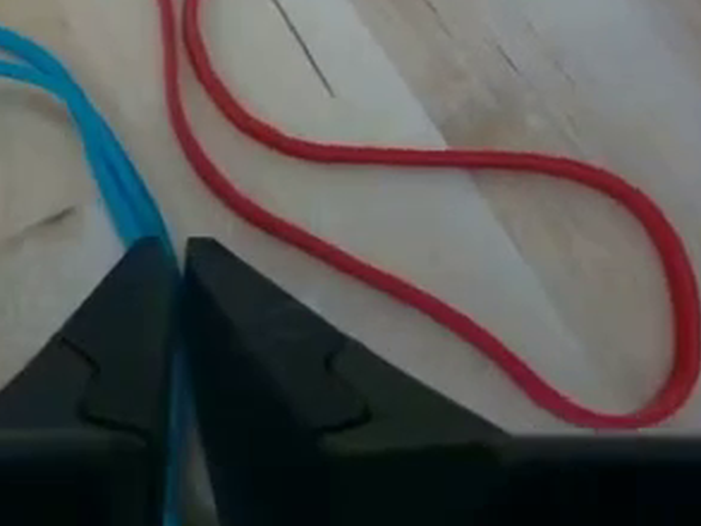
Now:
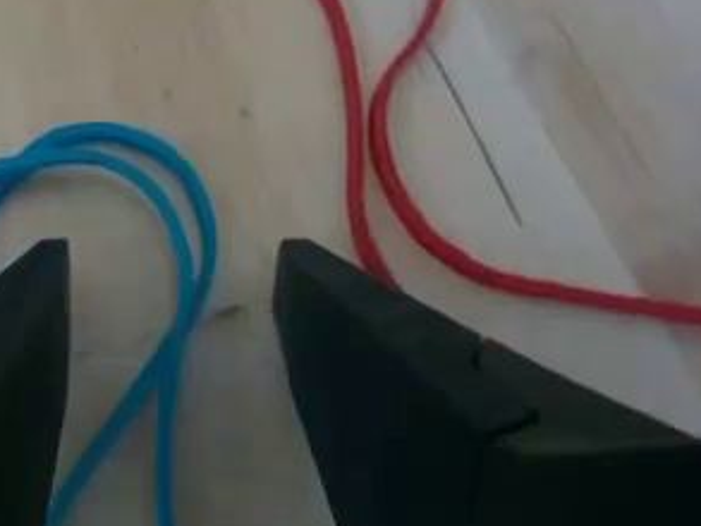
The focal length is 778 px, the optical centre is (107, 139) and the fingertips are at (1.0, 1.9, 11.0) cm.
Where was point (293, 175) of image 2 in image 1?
[113, 77]
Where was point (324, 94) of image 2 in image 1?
out of view
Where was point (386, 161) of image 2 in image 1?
[201, 56]
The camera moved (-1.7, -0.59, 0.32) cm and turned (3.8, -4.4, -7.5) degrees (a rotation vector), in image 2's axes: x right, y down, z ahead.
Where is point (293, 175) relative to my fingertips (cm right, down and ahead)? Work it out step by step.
Match in image 1: (113, 77)
Lens distortion: small
Without the rotation = (113, 77) rotated by (-3.8, 4.4, 7.5) degrees = (177, 134)
Disparity in x = 177 - 293 = -116 px
Pixels from centre = 177 - 107 = 70 px
Depth = (focal length · move right - pixels from centre · move ahead) / disparity = (778 · (-1.7) - 70 · 0.32) / (-116) = (-1322.6 - 22.4) / (-116) = -1345 / (-116) = 11.6 cm
Right of the camera = (x - centre x) · depth / focal length = (293 - 107) · 11.6 / 778 = 2.8 cm
Down from the camera = (y - centre y) · depth / focal length = (175 - 139) · 11.6 / 778 = 0.5 cm
Offset = (right, down, depth) - fingertips = (2.8, 0.5, 11.6) - (1.0, 1.9, 11.0) = (1.8, -1.4, 0.6) cm
Between the fingers? maybe
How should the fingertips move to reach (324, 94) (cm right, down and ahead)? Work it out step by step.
Match in image 1: out of view, so can't triangulate
Depth by eye ≈ 12.1 cm
Right of the camera = (x - centre x) · depth / focal length = (324 - 107) · 12.1 / 778 = 3.4 cm
Down from the camera = (y - centre y) · depth / focal length = (94 - 139) · 12.1 / 778 = -0.7 cm
Offset = (right, down, depth) - fingertips = (3.4, -0.7, 12.1) - (1.0, 1.9, 11.0) = (2.4, -2.6, 1.1) cm
Between the fingers? no
